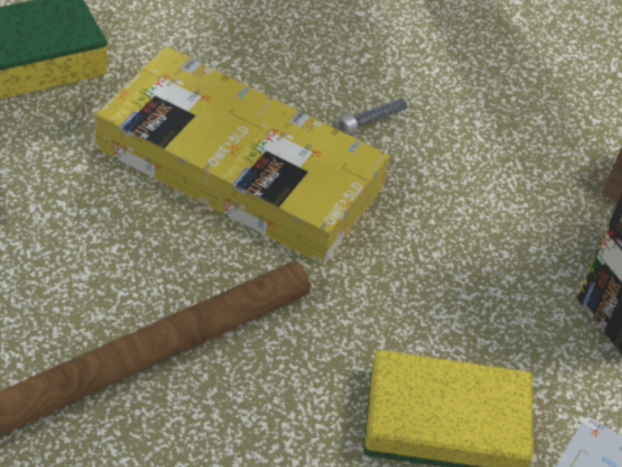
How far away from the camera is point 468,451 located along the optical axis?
32.89 inches

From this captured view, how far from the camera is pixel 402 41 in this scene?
1.11m

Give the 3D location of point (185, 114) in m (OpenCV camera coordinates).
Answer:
(-0.090, -0.086, 0.979)

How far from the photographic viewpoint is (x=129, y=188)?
3.194ft

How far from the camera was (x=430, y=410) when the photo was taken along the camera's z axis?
2.785 feet

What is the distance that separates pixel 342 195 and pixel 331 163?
0.03m

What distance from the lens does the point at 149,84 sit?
3.262ft

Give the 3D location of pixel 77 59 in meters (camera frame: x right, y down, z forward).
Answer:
(-0.174, -0.130, 1.019)

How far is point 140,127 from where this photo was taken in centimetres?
96.5

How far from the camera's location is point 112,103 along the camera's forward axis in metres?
0.98

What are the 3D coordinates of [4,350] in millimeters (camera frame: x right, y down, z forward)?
(-195, 74, 871)

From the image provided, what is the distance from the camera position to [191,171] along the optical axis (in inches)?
37.60

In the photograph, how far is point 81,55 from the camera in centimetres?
101.8
